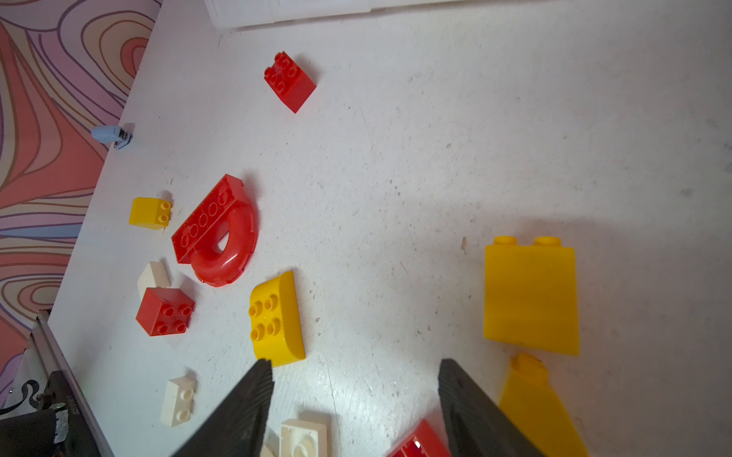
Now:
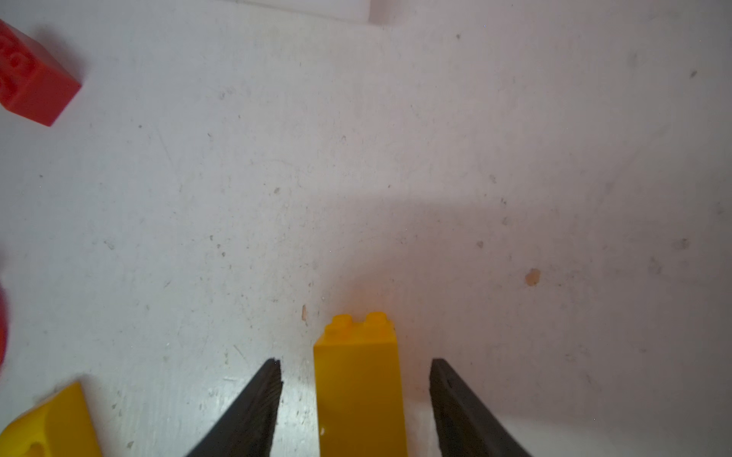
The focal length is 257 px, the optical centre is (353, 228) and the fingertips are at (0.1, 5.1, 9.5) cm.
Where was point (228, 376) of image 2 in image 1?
[393, 285]
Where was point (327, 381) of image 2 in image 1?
[497, 272]
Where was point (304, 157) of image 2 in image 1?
[476, 118]
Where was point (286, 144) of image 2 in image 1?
[461, 109]
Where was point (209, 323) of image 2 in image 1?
[383, 243]
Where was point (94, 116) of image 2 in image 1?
[321, 104]
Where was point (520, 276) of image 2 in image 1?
out of view
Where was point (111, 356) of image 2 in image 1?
[313, 258]
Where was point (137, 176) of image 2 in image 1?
[343, 140]
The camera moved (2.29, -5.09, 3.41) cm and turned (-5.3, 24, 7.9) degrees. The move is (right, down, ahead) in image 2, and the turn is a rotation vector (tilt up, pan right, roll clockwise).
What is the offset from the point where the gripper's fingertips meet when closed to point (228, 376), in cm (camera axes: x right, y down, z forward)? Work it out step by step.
Same point in image 1: (393, 285)
Lens distortion: small
With the camera's turn undone = (393, 285) rotated by (5.3, -24, -7.9) degrees = (290, 263)
Shift in y = 263 - 376 = -113 px
Pixels from centre = 263 - 228 = 35 px
Depth = (focal length · move down - pixels from centre · move ahead) / shift = (257 · (-5.09) - 35 · 3.41) / (-113) = (-1308.13 - 119.35) / (-113) = -1427.48 / (-113) = 12.6 cm
Right of the camera ≈ -6.1 cm
Down from the camera ≈ 6.8 cm
From the fingertips = (right, down, depth) - fingertips = (-6.1, 6.8, 12.6) - (0.1, 5.1, 9.5) = (-6.2, 1.7, 3.1) cm
If I closed now, would that point be between the fingertips? no
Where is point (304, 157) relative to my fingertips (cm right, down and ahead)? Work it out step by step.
Same point in image 1: (476, 118)
Lens distortion: small
With the camera's turn undone = (476, 118) rotated by (5.3, -24, -7.9) degrees = (346, 92)
Shift in y = 92 - 157 = -65 px
Pixels from centre = 92 - 228 = -136 px
Depth = (focal length · move down - pixels from centre · move ahead) / shift = (257 · (-5.09) - (-136) · 3.41) / (-65) = (-1308.13 - (-463.76)) / (-65) = -844.37 / (-65) = 13.0 cm
Right of the camera ≈ -2.5 cm
Down from the camera ≈ -3.3 cm
From the fingertips = (right, down, depth) - fingertips = (-2.5, -3.3, 13.0) - (0.1, 5.1, 9.5) = (-2.6, -8.4, 3.5) cm
If I closed now, would that point be between the fingertips? no
